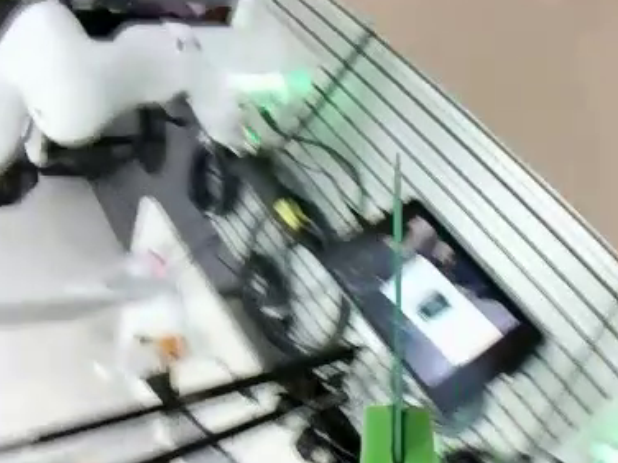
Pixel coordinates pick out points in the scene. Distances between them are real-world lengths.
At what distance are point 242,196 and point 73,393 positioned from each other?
168.6 centimetres

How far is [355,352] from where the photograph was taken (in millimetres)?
766

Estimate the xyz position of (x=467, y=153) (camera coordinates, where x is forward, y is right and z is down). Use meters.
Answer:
(0.657, 0.181, -0.092)

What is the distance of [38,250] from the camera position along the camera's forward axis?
8.706 feet

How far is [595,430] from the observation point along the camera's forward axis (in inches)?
21.48

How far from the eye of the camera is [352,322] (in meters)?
0.849

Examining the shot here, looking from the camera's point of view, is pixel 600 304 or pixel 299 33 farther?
pixel 299 33

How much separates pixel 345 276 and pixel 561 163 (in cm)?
30.9

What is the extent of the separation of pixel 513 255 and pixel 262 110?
44.0cm

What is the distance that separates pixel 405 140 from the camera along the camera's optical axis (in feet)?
2.394

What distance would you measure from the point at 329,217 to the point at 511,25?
464 mm

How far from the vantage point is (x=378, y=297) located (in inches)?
25.76

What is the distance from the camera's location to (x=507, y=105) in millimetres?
458

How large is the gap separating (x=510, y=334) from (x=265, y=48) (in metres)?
0.545

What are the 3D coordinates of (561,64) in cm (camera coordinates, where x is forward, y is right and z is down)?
(41.5, 19.1, -13.3)

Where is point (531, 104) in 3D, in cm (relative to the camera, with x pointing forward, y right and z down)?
(44.0, 17.5, -10.5)

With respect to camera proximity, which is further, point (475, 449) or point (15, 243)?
point (15, 243)

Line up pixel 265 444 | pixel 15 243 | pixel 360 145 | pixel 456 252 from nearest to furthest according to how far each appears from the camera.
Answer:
pixel 456 252 → pixel 360 145 → pixel 265 444 → pixel 15 243

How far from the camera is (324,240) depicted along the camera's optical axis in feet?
2.829

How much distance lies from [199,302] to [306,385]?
13.06 inches

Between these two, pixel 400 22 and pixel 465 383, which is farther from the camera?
pixel 465 383

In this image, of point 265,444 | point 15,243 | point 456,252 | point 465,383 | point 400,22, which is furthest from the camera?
point 15,243

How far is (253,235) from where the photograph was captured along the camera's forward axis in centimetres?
100.6
